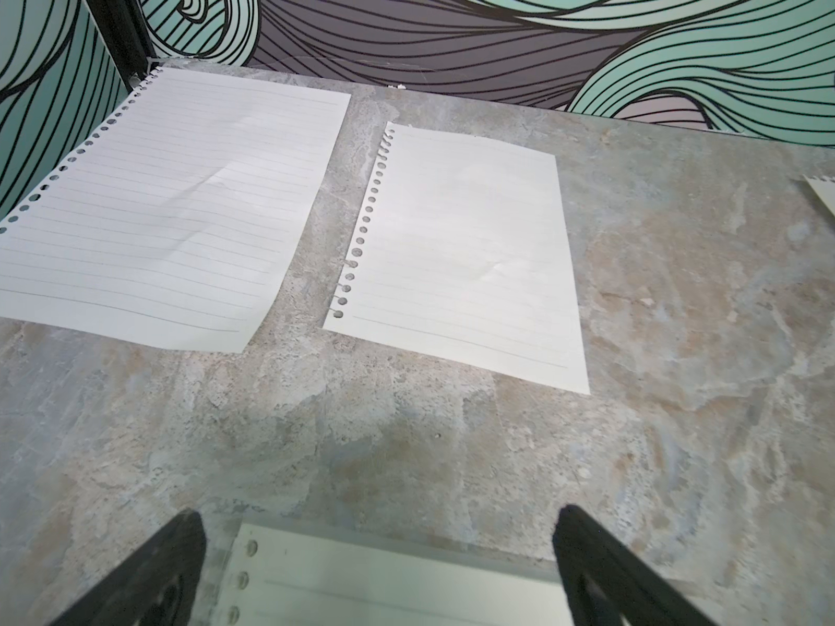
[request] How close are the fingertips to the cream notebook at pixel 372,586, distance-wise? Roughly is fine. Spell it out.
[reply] Six centimetres
